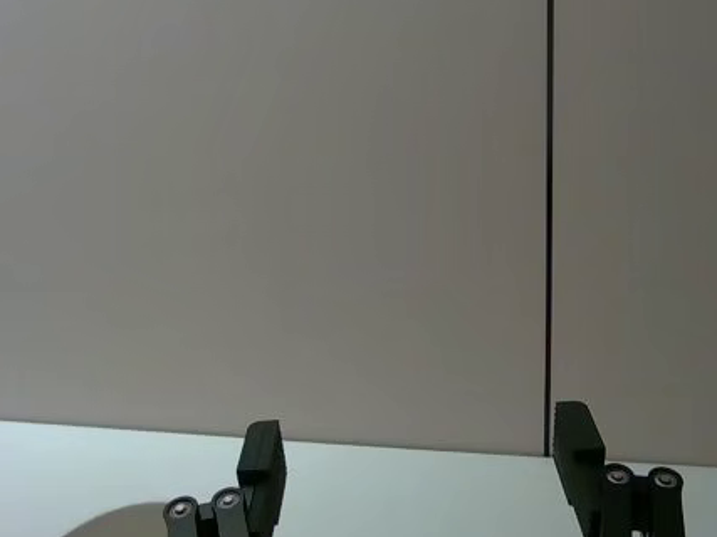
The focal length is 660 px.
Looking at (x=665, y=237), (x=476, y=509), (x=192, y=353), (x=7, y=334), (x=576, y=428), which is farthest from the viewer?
(x=7, y=334)

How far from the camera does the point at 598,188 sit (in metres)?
0.44

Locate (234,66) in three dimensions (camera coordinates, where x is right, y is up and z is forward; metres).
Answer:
(-0.088, 0.145, 0.472)

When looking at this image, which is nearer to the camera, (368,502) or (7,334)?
(368,502)

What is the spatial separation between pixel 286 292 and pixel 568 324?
0.716ft

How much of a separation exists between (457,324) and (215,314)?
19.9 centimetres

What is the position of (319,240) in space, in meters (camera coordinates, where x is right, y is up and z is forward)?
(-0.029, 0.021, 0.506)

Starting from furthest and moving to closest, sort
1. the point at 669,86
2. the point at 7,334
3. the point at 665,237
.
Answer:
the point at 7,334, the point at 665,237, the point at 669,86

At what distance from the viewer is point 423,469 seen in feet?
1.73

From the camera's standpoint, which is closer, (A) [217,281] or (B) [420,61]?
(B) [420,61]

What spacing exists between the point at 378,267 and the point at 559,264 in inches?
5.26

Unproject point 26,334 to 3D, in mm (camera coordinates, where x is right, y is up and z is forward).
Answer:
(-297, -59, 613)

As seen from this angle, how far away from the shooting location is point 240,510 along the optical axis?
14.2 cm

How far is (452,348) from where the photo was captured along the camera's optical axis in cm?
51.1

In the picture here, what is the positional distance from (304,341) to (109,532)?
0.751 feet

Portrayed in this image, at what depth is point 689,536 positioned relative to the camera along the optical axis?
0.43 m

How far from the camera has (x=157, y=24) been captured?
1.557 ft

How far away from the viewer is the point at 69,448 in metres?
0.60

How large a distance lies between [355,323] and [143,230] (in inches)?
7.32

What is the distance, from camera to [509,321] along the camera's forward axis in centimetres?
49.1

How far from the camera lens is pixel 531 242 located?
464 mm

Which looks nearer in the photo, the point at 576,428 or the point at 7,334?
the point at 576,428

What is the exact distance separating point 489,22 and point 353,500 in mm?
355
